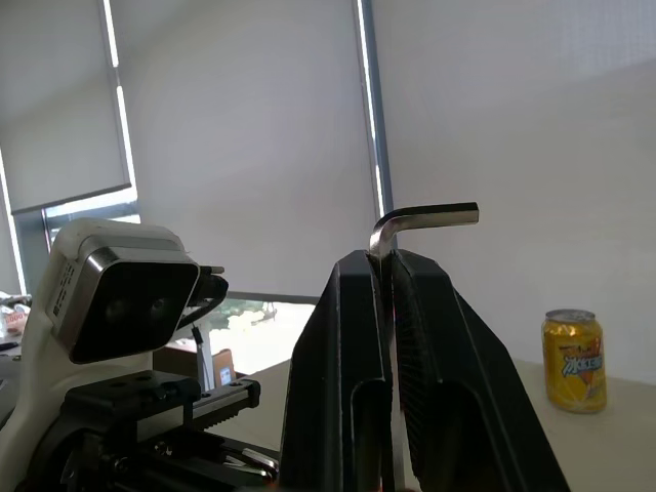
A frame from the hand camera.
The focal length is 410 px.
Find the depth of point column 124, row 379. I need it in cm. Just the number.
15.1
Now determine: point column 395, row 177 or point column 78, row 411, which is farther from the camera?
point column 395, row 177
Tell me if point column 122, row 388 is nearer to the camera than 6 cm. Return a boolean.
false
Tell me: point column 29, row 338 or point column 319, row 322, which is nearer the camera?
point column 319, row 322
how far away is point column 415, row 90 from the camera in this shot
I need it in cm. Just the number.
79.1
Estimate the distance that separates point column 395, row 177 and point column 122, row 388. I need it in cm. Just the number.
75.4
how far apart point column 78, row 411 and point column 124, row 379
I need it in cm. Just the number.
1.9
